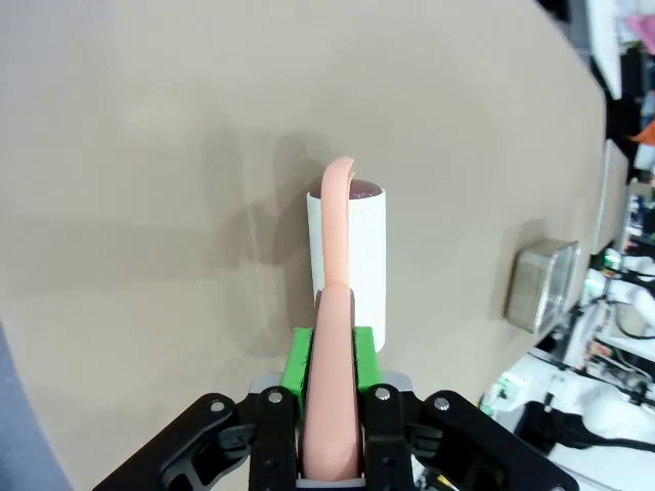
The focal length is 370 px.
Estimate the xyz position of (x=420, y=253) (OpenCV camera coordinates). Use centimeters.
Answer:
(7.9, 0.2, 30.9)

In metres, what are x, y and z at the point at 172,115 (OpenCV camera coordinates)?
(-0.073, -0.064, 0.158)

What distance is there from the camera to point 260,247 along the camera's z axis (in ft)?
0.682

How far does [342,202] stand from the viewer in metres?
0.164

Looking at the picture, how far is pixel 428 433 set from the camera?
0.097 meters

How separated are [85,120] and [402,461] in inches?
6.82

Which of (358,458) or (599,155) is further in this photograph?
(599,155)

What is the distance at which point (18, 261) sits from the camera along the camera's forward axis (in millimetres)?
125

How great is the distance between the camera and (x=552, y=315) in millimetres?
517

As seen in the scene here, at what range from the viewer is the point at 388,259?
283mm

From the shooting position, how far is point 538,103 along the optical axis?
0.428m

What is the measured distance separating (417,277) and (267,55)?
21.6cm

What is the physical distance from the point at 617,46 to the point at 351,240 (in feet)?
5.484

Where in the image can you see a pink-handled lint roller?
(343, 261)

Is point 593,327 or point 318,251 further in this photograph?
point 593,327

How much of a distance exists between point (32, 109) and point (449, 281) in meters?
0.355

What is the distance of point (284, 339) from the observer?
0.772ft

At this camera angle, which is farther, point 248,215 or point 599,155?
point 599,155
